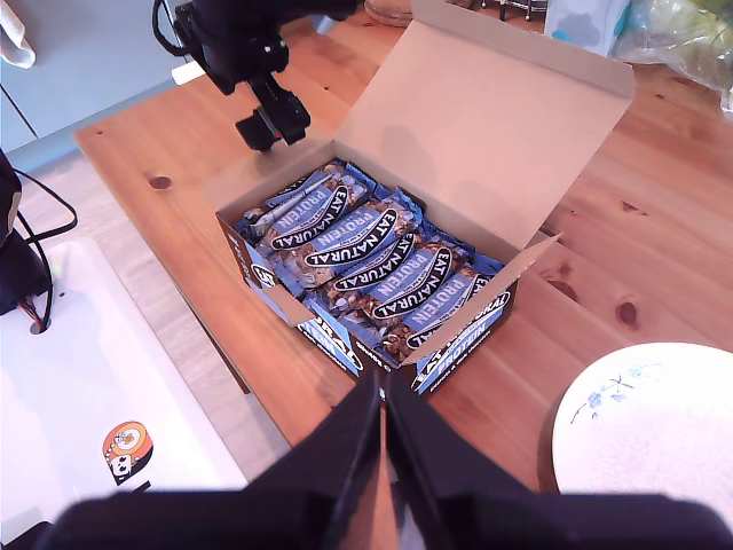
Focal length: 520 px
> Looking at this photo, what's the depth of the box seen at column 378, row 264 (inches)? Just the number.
17.4
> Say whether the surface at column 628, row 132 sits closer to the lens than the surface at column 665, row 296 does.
Nope
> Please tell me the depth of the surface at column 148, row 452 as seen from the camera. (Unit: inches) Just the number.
16.4
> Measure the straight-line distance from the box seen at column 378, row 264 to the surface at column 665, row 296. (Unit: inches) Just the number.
10.2
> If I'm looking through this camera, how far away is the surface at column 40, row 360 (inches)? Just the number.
19.1
